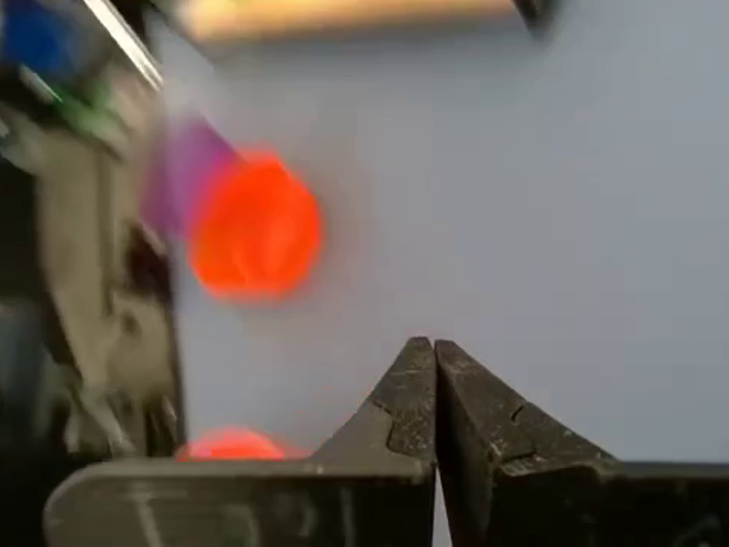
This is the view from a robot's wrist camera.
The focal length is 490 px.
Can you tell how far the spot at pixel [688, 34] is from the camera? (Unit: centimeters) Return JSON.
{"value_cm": 26.3}
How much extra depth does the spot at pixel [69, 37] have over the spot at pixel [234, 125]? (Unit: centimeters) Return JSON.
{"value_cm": 160.0}
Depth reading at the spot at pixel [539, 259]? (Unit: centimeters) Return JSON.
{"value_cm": 28.5}
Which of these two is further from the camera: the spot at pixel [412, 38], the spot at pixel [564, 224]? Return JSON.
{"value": "spot at pixel [412, 38]"}
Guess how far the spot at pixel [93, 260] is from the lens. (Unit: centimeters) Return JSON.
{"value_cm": 259.9}
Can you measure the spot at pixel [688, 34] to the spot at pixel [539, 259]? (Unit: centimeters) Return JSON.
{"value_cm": 14.9}
